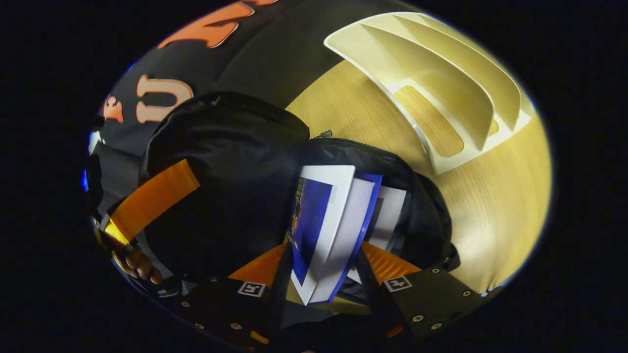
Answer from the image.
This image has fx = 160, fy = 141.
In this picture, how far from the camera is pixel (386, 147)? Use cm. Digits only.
23.6

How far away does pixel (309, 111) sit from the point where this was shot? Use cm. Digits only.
43.2

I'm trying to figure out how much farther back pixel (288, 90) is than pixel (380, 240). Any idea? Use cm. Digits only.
27.4

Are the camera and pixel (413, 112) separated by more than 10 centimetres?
Yes

